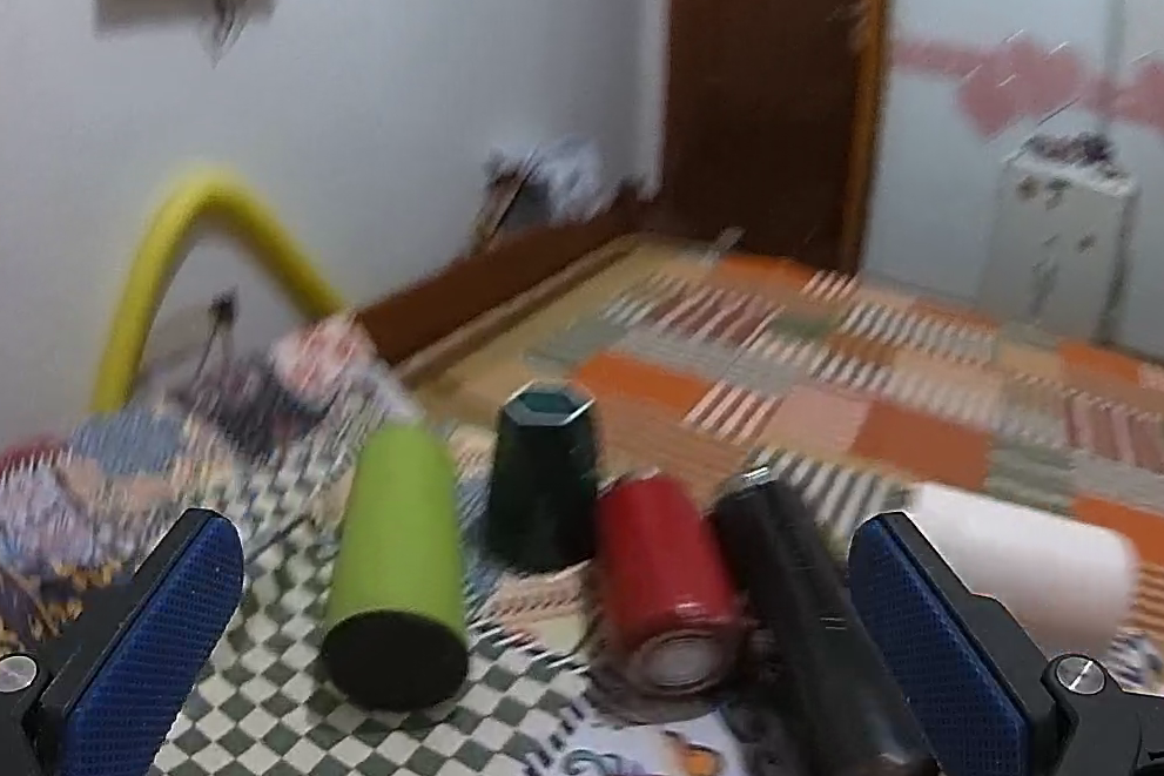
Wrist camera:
Question: After img = np.fliplr(img), which side of the red cup located at column 666, row 593 is the white cup located at column 1028, row 558 on, left or right?
Answer: left

Question: Is this statement true or false: the dark green cup located at column 546, row 490 is not to the right of the white cup located at column 1028, row 558?
Answer: true

